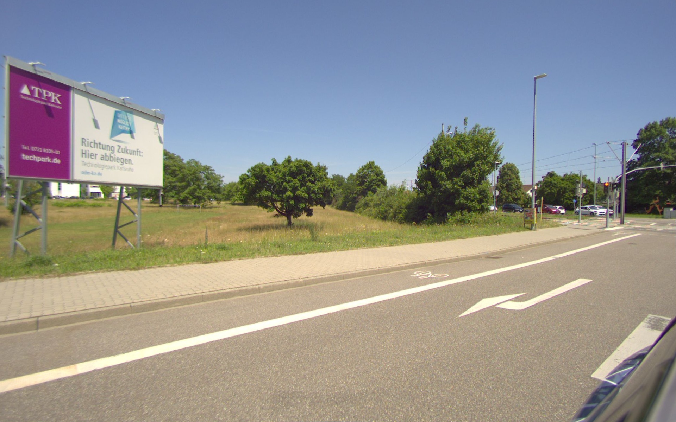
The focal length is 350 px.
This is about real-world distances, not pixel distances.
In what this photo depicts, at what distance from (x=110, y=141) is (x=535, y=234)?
20748 millimetres

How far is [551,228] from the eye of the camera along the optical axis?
2055 cm

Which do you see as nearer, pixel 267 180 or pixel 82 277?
pixel 82 277

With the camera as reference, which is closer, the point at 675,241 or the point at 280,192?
the point at 675,241

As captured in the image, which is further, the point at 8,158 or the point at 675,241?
the point at 675,241

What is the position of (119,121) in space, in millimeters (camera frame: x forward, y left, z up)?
(16768, 10267, 3959)

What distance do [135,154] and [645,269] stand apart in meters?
20.4

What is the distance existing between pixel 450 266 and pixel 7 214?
219ft

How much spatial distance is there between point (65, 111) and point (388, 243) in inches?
541

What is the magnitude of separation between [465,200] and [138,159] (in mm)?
28427

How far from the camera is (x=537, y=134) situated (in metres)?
20.1

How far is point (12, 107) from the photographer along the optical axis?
39.8 feet

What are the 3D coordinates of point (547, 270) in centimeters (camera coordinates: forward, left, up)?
(852, -521, -149)

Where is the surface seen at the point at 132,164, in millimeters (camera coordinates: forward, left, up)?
(17653, 10148, 2089)

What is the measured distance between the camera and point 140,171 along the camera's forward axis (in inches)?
715

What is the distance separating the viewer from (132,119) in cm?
1762

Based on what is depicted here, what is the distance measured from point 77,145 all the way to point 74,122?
879 mm

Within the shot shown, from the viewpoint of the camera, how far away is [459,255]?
1064 centimetres

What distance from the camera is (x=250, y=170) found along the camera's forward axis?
96.0ft

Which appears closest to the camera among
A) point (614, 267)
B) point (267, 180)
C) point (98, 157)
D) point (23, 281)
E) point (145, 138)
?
point (23, 281)

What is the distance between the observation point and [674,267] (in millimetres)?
9092

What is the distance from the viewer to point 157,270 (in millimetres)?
7069

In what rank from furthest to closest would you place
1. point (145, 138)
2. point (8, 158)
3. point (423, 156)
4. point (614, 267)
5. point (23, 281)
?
point (423, 156)
point (145, 138)
point (8, 158)
point (614, 267)
point (23, 281)
